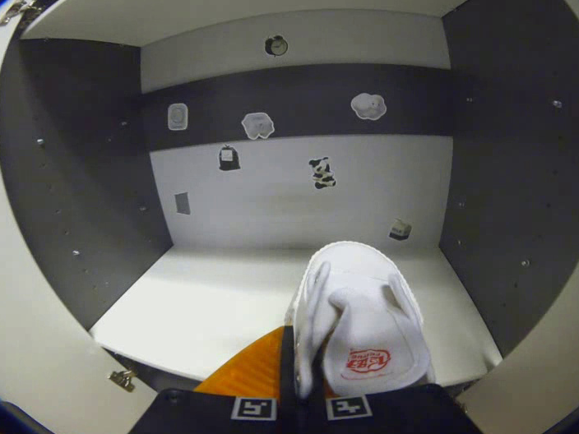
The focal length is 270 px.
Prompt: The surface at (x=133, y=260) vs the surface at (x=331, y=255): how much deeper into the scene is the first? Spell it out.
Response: seven inches

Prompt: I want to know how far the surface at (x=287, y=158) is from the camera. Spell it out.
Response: fifteen inches

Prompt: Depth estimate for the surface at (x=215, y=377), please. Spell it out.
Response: three inches

